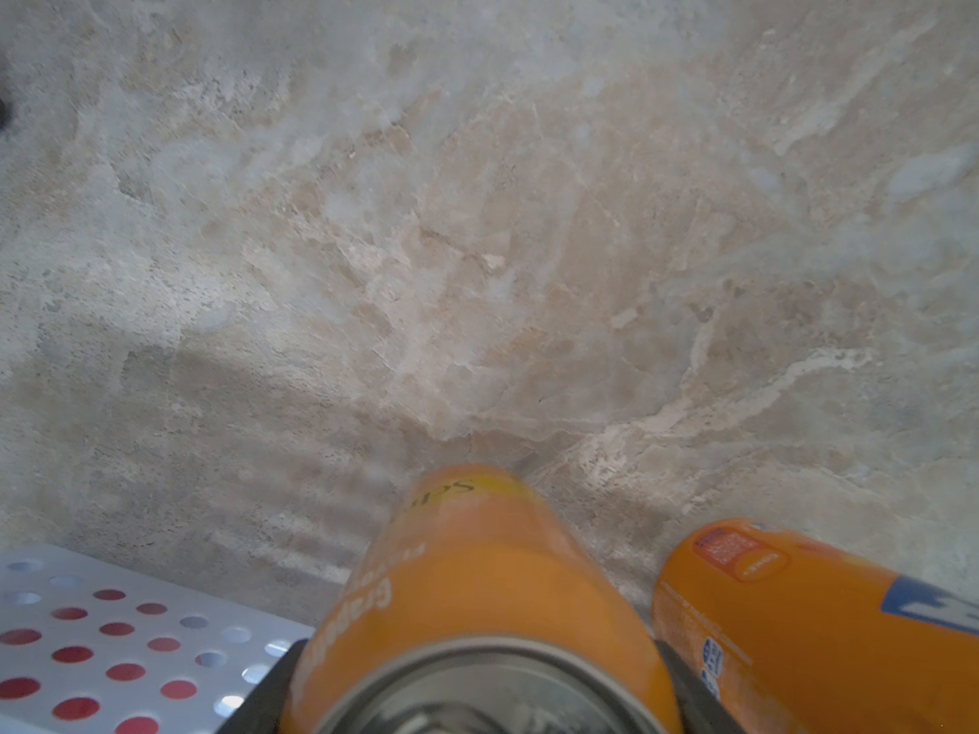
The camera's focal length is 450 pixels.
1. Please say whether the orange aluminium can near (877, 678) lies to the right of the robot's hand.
Yes
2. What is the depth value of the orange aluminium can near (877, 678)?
3.4 inches
